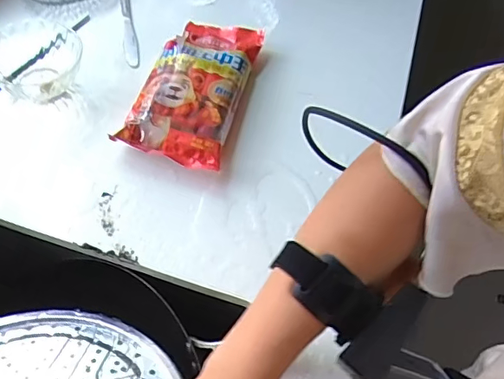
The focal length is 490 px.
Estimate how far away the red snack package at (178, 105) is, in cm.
60.0
